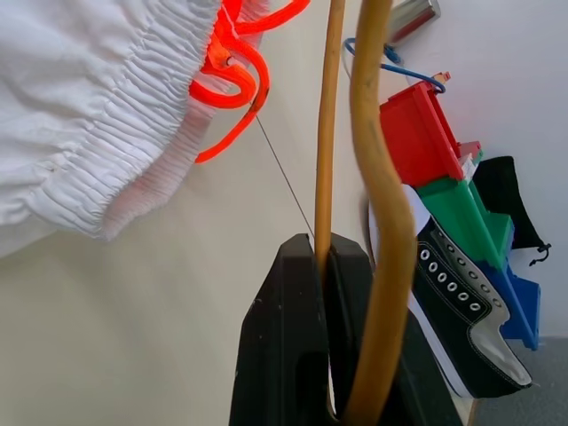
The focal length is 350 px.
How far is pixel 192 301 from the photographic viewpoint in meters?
0.202

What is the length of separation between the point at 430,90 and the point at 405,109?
68 mm

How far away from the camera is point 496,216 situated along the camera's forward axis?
21.41 inches

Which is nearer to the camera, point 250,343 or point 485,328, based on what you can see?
point 250,343

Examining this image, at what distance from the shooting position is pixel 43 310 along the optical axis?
0.148m

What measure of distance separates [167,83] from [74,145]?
0.106 feet

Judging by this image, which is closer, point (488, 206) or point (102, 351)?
point (102, 351)

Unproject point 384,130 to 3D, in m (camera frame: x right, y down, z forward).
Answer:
(0.130, -0.102, 0.440)

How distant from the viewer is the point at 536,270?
22.98 inches

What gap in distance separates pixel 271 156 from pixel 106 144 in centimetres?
19.2

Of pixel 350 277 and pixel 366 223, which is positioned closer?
pixel 350 277

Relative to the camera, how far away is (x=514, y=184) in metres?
0.548

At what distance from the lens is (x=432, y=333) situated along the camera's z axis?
1.214 ft

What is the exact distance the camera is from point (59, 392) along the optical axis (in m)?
0.147

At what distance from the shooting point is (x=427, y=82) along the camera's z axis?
0.413 metres

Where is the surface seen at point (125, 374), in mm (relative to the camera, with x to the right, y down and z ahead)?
(-75, 79, 167)

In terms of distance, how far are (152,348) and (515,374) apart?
1.298ft
